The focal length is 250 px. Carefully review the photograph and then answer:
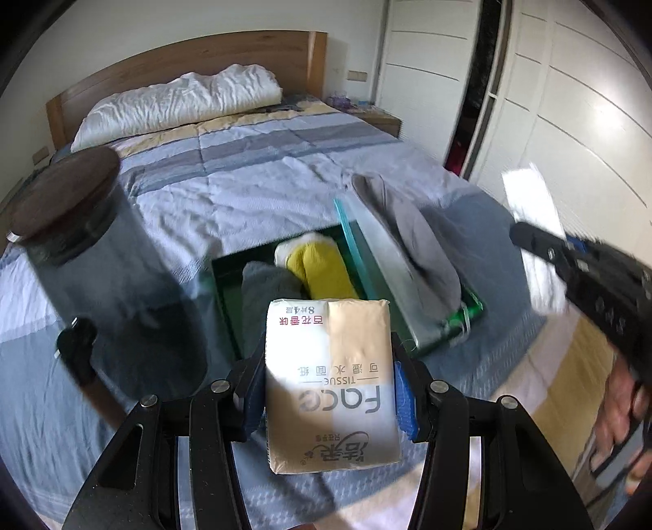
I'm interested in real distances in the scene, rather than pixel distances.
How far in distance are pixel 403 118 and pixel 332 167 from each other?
1286mm

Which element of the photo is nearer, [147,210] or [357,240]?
[357,240]

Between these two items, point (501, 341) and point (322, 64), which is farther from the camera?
point (322, 64)

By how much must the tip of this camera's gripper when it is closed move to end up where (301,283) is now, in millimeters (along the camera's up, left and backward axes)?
(27, 28, -147)

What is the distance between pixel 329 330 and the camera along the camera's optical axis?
95 mm

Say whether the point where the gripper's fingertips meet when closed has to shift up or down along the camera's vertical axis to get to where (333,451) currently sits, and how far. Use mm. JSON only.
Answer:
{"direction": "down", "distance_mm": 29}

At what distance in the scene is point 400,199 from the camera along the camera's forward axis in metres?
0.34

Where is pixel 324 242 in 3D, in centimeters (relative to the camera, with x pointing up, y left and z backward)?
(4.1, 0.3, -30.8)

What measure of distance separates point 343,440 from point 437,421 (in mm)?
35

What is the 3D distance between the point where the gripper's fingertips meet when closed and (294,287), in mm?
139

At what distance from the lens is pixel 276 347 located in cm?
9.3

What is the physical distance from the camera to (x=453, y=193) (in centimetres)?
51.8

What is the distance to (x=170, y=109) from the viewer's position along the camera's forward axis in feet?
2.35

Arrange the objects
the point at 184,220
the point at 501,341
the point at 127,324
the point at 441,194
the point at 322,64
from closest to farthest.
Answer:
the point at 127,324
the point at 501,341
the point at 184,220
the point at 441,194
the point at 322,64

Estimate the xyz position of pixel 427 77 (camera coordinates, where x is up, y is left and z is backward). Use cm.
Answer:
(120.6, -60.7, -108.1)

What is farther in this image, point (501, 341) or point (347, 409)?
point (501, 341)

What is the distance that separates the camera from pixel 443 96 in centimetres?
106.0

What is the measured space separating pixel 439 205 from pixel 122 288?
0.60 m

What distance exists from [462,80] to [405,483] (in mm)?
1593

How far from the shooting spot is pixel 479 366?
0.26m

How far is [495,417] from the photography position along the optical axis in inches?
2.41

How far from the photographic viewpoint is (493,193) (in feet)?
3.60

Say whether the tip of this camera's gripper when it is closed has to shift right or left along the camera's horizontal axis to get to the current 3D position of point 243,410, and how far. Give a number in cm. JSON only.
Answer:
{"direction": "left", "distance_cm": 2.7}

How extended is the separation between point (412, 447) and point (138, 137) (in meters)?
1.30

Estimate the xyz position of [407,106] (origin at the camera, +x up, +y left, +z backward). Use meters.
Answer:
(1.125, -0.531, -1.325)

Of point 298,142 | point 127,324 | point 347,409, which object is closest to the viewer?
point 347,409

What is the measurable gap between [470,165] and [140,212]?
5.000 feet
